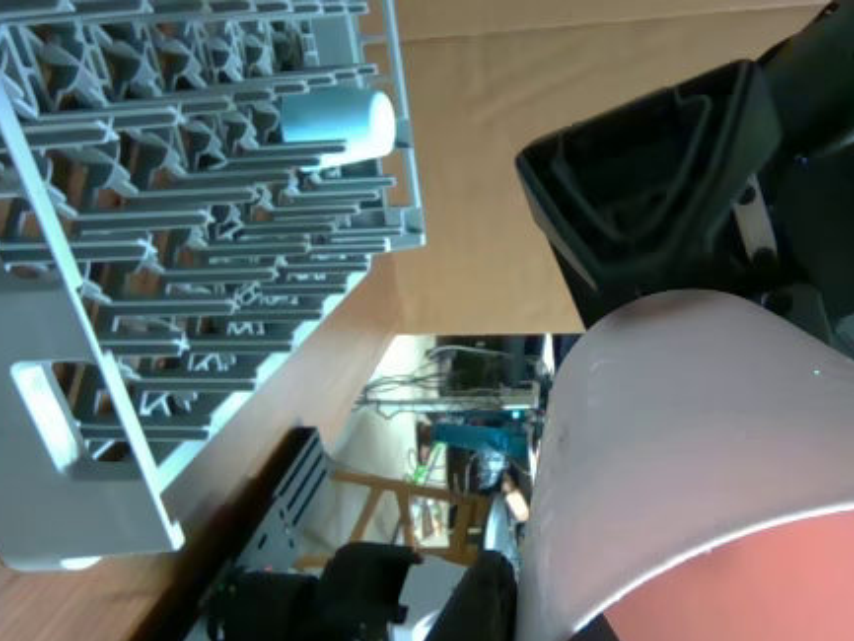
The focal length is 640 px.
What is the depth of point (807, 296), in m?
0.180
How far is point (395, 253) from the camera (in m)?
0.921
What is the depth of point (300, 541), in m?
0.609
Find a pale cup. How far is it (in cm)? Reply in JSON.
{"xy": [336, 121], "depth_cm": 55.5}
